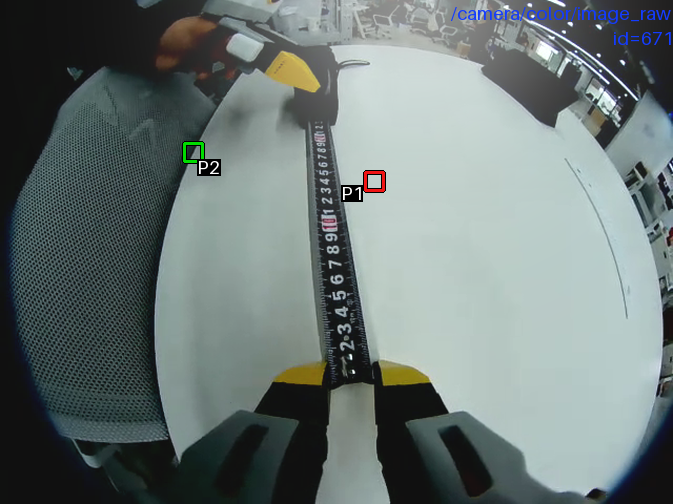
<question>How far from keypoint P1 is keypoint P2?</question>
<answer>~0.253 m</answer>
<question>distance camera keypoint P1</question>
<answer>~0.178 m</answer>
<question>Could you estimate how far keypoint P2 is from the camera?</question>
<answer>~0.228 m</answer>
